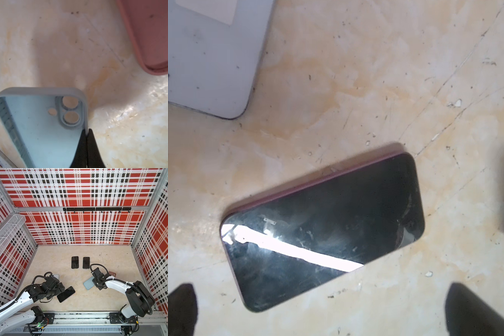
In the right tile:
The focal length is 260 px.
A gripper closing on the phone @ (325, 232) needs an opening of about 74mm.
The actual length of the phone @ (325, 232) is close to 146mm.
